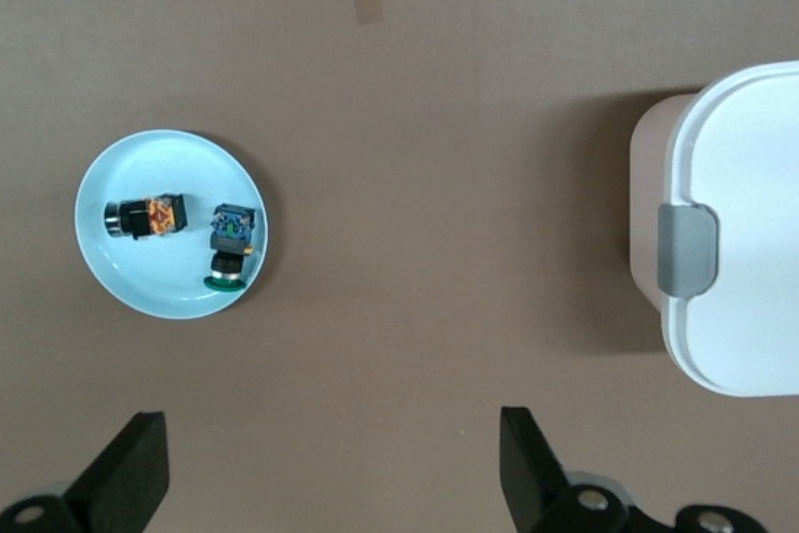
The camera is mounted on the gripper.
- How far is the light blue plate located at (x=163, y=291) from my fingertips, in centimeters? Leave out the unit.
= 44.6
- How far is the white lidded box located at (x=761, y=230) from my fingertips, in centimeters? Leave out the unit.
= 34.9
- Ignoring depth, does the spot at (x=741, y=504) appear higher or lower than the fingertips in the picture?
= lower
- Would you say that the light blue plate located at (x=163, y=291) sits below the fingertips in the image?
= no
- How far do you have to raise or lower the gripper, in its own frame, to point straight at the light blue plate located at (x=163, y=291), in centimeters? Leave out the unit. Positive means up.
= -5.8
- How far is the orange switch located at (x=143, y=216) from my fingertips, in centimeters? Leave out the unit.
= 40.8
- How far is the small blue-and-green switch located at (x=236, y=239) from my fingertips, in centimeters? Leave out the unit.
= 37.8
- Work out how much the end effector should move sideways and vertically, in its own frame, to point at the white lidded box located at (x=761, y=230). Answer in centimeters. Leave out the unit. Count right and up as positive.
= [27.2, 2.7]
